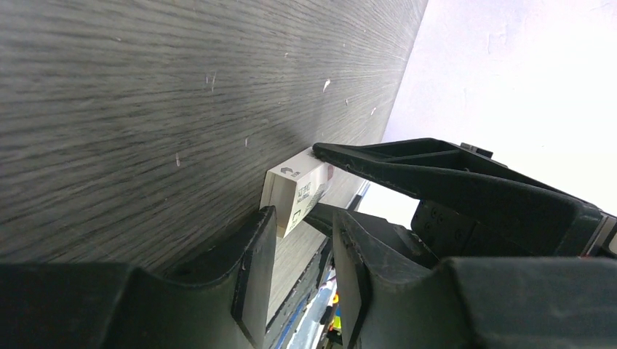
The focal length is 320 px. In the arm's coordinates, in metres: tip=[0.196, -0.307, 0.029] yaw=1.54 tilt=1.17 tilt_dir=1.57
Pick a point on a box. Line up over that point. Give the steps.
Box: pixel (298, 181)
Going straight down, the gripper lands at: (267, 201)
Offset right in the image ~ 0.006 m
Offset up in the image ~ 0.016 m
Image right, in the arm's axes = (cos(yaw), sin(yaw)) = (cos(1.54), sin(1.54)) = (0.031, 1.000)
Image up, in the arm's axes = (-sin(yaw), cos(yaw)) = (-1.000, 0.031)
Move = offset right * image right + offset up * image up = 0.006 * (0.031, 1.000) + 0.016 * (-1.000, 0.031) = (-0.016, 0.006) m
New position = tip + move = (0.196, -0.307) + (-0.016, 0.006) = (0.180, -0.301) m
Distance to move = sqrt((-0.016)**2 + 0.006**2) = 0.017 m
Lined up before moving (within 0.02 m)? 0.017 < 0.02, so yes
